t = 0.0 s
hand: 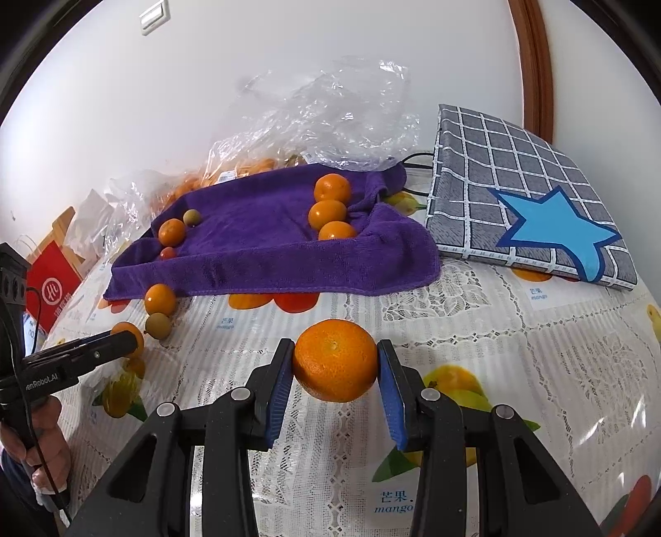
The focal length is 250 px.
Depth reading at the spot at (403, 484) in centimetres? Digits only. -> 8.6
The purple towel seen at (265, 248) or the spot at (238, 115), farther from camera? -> spot at (238, 115)
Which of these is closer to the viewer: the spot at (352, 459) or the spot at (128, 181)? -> spot at (352, 459)
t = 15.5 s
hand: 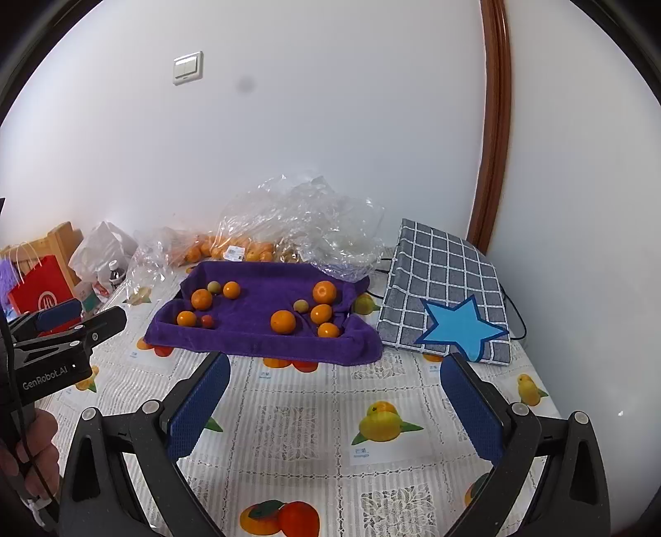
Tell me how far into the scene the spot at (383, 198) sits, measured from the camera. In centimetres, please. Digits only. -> 64.1
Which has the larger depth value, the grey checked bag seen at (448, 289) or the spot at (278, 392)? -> grey checked bag seen at (448, 289)
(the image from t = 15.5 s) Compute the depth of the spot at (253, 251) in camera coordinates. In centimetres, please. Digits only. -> 56.8
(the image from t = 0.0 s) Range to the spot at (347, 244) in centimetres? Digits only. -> 17.7
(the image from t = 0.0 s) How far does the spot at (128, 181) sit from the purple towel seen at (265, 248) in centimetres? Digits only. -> 40.4
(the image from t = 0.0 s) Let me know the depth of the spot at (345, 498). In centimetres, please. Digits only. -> 8.7
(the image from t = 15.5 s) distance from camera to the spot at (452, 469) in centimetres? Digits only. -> 21.4
